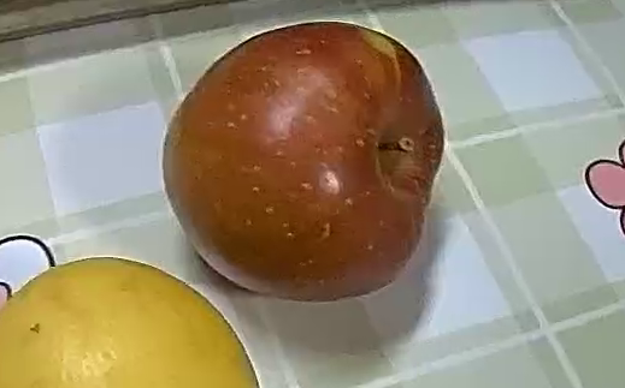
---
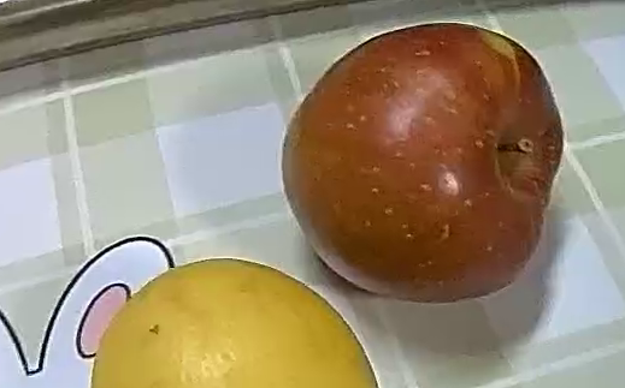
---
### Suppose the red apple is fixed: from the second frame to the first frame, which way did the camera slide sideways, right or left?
right

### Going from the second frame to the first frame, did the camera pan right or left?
right

